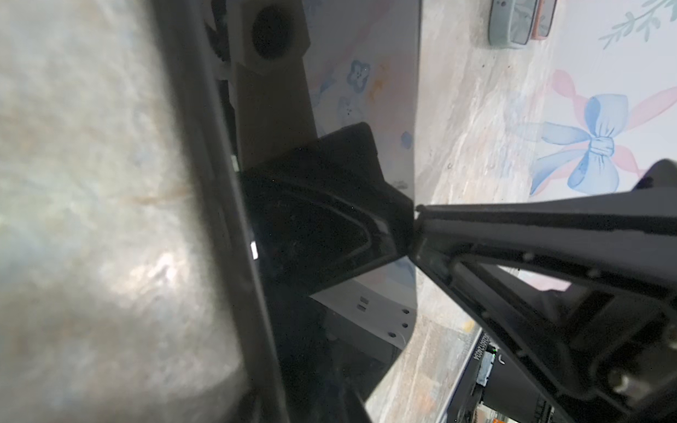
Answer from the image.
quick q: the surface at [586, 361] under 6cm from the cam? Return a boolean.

False

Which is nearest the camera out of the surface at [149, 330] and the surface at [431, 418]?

The surface at [149, 330].

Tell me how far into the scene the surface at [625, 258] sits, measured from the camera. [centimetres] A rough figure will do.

10cm.

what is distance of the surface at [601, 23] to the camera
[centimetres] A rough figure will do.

55cm.

